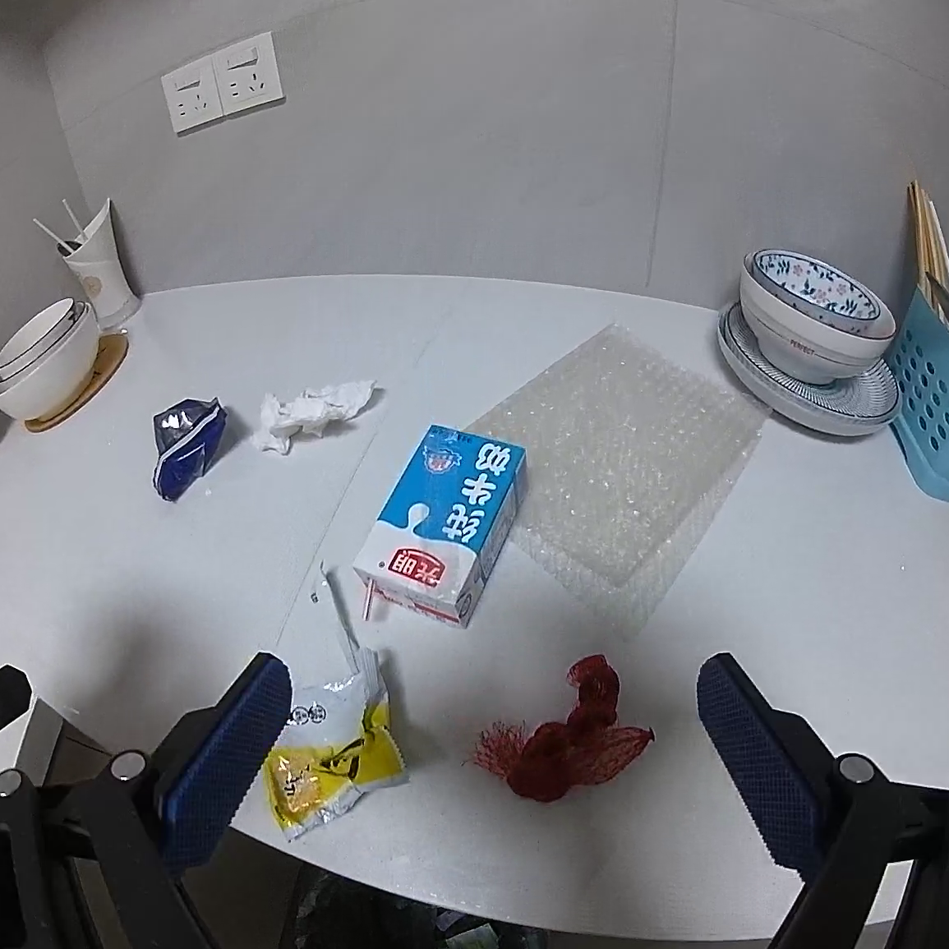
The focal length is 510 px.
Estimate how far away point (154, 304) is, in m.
0.572
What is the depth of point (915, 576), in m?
0.287
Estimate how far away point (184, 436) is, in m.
0.357
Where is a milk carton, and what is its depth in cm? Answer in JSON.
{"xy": [429, 554], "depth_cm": 27.0}
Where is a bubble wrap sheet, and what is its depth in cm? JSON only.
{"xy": [634, 446], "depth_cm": 35.8}
